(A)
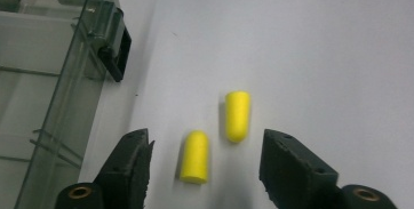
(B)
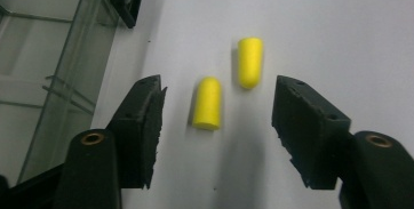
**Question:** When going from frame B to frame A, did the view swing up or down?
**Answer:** up

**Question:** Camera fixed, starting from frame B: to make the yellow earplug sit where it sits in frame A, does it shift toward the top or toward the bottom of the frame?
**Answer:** toward the bottom

